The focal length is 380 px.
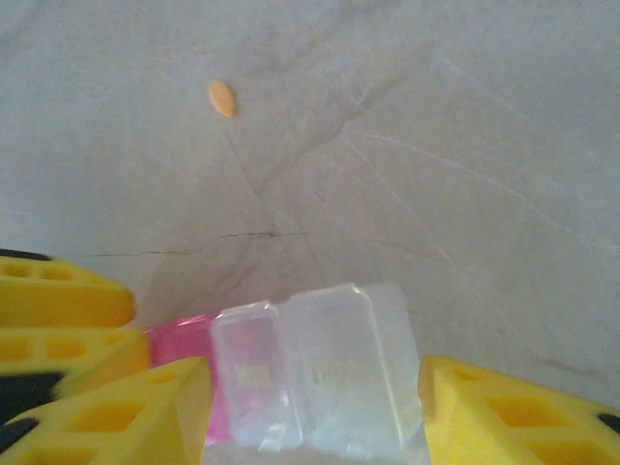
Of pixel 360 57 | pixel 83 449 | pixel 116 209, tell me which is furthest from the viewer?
pixel 116 209

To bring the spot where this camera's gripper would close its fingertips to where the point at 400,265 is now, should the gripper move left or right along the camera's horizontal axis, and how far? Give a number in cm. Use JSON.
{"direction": "right", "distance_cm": 2.8}

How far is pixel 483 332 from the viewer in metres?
0.11

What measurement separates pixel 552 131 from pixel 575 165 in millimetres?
11

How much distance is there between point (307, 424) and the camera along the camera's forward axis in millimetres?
113

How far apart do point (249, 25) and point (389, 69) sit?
0.06 metres

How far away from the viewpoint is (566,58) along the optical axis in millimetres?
99

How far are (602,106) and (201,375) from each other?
0.12m

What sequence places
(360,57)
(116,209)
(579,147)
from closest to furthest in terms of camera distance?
1. (579,147)
2. (360,57)
3. (116,209)

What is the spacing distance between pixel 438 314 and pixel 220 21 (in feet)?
0.45

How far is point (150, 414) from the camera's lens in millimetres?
65

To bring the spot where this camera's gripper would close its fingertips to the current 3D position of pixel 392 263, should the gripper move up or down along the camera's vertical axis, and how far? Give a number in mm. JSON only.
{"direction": "up", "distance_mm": 26}

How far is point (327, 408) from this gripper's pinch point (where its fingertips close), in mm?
26

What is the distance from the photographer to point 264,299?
14.2cm

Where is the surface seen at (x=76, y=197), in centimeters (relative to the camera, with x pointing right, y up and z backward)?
(-12.0, 1.9, -19.7)

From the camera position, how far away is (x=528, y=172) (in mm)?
103

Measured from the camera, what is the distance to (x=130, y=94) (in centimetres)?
17.8

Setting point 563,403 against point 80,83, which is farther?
point 80,83

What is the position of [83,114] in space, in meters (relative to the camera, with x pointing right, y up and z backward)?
(-0.114, 0.061, -0.194)

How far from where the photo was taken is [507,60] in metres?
0.10

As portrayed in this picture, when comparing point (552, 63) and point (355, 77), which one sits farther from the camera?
point (355, 77)

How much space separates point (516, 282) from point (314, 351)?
2.37 inches

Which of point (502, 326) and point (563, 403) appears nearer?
point (563, 403)

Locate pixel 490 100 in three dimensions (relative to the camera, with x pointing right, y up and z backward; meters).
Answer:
(0.053, 0.038, -0.107)

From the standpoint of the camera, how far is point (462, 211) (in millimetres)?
111

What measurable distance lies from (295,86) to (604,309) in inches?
4.50

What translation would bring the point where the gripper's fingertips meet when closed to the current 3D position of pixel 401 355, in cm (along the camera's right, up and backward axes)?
(2.7, -0.1, -2.1)
